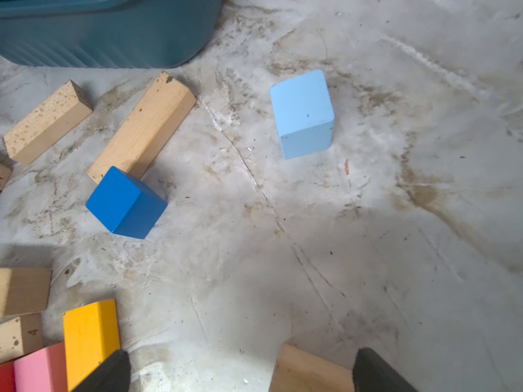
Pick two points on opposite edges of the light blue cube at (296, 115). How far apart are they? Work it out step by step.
True size ~ 2.9 cm
Edges: (275, 121), (332, 107)
Apparent size = sqrt((332 - 275)**2 + (121 - 107)**2) = 59 px
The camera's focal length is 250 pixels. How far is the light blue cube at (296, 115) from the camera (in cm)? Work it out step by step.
Distance = focal length * true size / apparent size = 250 * 2.9 / 59 = 12.3 cm
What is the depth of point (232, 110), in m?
0.17
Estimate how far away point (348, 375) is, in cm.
11.9
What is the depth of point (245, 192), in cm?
16.2
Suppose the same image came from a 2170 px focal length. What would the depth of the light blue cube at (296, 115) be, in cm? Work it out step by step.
Distance = focal length * true size / apparent size = 2170 * 2.9 / 59 = 106.7 cm
